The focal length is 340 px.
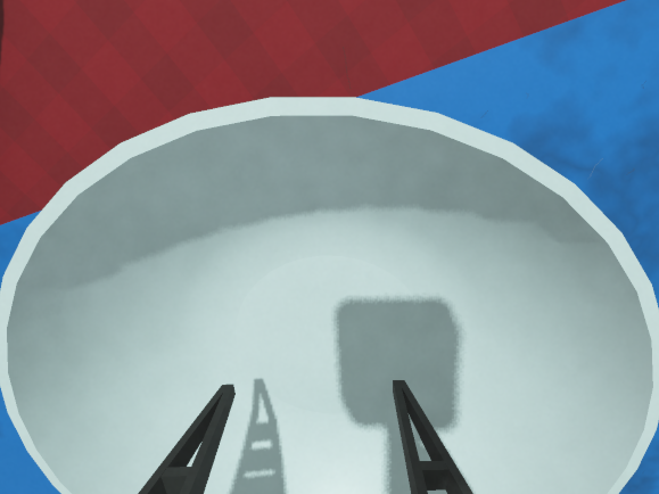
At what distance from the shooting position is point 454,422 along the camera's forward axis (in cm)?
13.0

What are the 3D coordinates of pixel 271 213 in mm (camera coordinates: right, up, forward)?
(-17, 10, 103)

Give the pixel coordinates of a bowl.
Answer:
(323, 318)

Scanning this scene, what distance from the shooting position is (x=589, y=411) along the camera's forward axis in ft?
0.315

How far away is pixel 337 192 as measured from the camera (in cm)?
9.5

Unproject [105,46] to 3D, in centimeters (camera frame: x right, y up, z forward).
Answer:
(-6.4, 5.8, 9.9)

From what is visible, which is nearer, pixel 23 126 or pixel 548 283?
pixel 548 283

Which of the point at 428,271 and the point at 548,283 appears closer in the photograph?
the point at 548,283

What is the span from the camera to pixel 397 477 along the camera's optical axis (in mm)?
137

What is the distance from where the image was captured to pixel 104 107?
0.347 ft

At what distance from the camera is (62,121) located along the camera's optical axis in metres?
0.108

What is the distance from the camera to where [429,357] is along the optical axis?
129mm

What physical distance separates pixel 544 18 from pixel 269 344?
0.441 ft

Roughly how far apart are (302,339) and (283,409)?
3.7cm

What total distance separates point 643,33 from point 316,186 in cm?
9.7

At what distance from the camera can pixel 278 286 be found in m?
0.121

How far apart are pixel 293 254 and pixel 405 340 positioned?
0.054m
